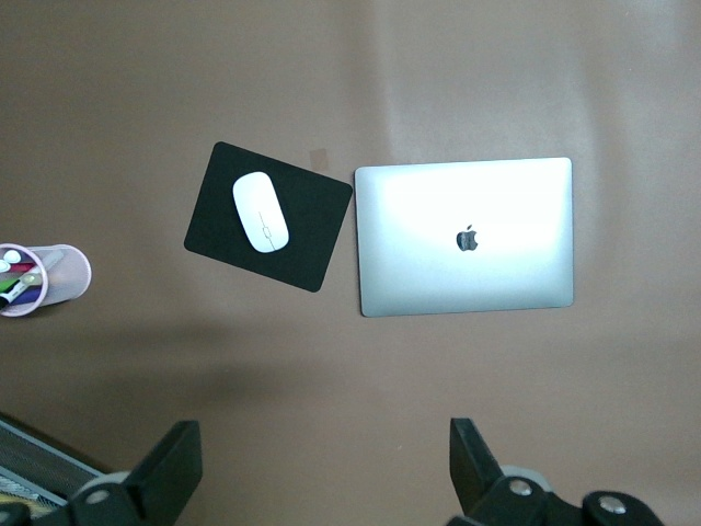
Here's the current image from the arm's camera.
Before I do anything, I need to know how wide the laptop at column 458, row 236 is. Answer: I'd say 0.210 metres.
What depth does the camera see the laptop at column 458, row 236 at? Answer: 0.597 metres, roughly.
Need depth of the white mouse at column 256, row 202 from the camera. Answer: 0.585 metres, roughly.
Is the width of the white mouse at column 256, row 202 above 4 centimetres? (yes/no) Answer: yes
